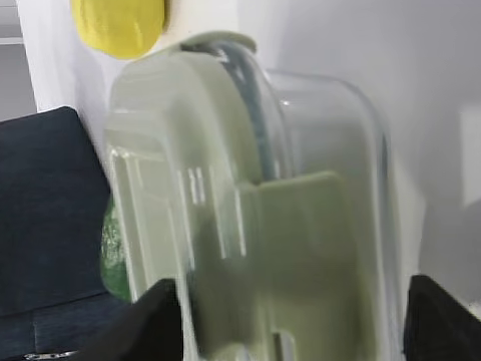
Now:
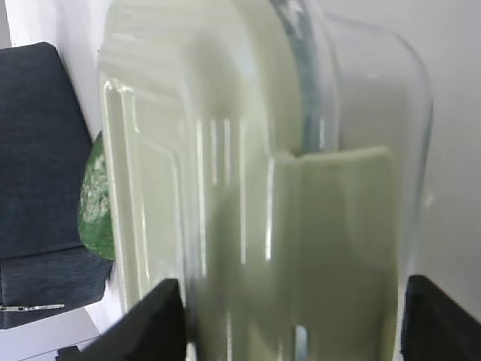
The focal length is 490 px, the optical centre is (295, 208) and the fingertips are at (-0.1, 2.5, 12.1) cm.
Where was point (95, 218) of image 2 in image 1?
[115, 263]
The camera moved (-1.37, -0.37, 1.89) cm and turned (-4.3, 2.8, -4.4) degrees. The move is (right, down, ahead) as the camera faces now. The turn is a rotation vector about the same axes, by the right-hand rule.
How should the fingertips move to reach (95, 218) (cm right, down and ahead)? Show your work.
Match in image 1: (115, 263)
Lens distortion: small
Without the rotation = (115, 263) rotated by (4.3, -2.8, 4.4) degrees = (86, 212)
Shift in x = 86 - 95 = -9 px, too small to triangulate
Depth: about 29.1 cm
Right of the camera: about -11.7 cm
Down from the camera: about 0.6 cm
Offset = (right, down, depth) - fingertips = (-11.7, 0.6, 29.1) - (-0.1, 2.5, 12.1) = (-11.6, -1.9, 17.0) cm
Between the fingers? no
